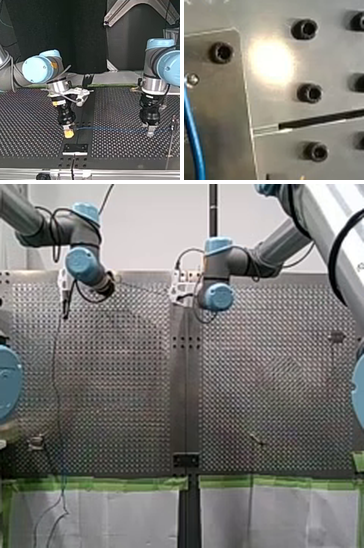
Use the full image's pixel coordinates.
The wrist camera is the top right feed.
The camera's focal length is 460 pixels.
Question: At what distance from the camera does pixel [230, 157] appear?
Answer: approximately 21.8 cm

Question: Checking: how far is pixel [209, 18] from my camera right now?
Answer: approximately 21.4 cm

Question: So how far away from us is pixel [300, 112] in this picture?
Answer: approximately 23.1 cm

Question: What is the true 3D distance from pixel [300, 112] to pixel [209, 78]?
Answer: approximately 5.0 cm

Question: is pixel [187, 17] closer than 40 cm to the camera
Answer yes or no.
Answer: yes

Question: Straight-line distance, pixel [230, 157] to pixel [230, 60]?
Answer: approximately 4.6 cm

